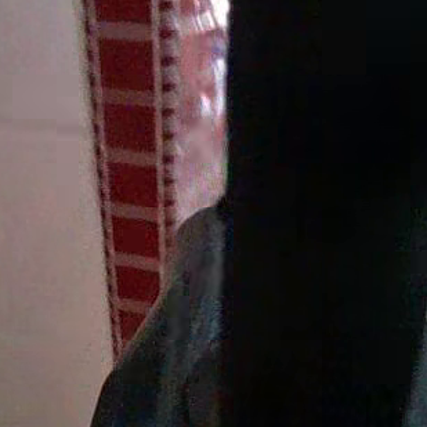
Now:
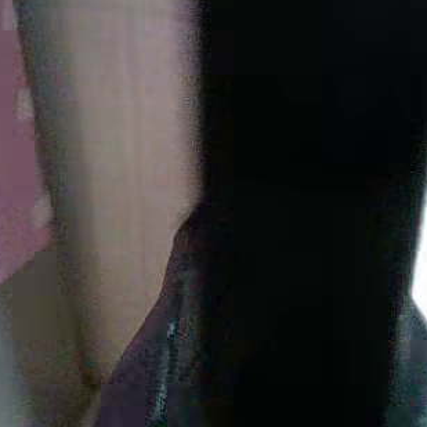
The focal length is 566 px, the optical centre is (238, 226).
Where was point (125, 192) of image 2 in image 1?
out of view
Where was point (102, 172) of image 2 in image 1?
out of view
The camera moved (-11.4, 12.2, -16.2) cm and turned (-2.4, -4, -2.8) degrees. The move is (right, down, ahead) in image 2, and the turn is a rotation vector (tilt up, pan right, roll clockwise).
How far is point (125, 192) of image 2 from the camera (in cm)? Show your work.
In image 1: out of view, so can't triangulate
Depth by eye ≈ 83.2 cm
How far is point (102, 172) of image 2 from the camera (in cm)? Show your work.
In image 1: out of view, so can't triangulate
Depth by eye ≈ 82.8 cm
